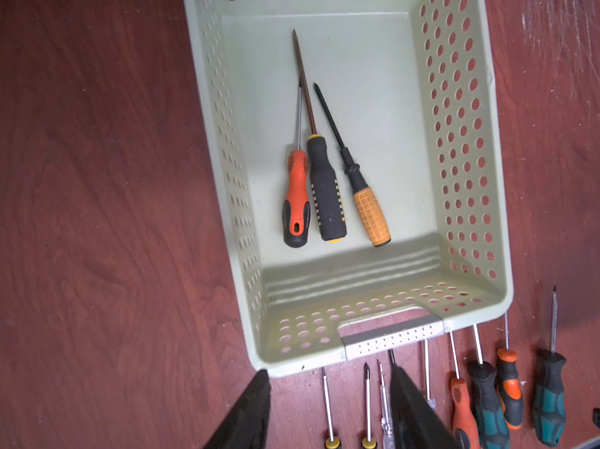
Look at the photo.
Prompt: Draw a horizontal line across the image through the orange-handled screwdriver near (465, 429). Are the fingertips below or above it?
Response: above

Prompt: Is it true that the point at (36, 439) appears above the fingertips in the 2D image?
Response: no

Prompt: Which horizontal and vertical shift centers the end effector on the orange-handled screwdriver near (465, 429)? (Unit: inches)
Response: 5.7 right / 8.7 down

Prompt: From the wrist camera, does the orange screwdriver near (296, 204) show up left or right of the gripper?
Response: left

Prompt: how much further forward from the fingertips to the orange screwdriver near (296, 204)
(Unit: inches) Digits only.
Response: 6.1

